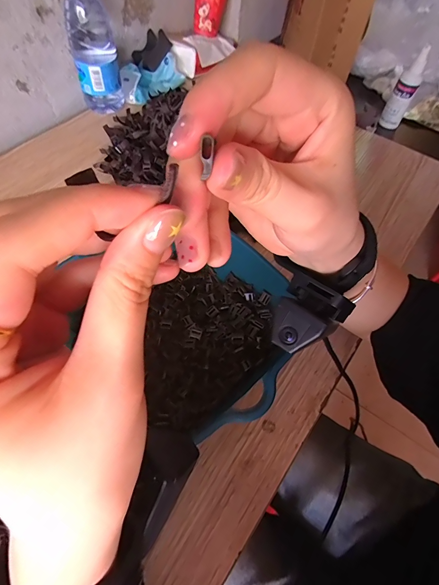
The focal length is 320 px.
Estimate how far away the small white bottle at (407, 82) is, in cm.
57.5
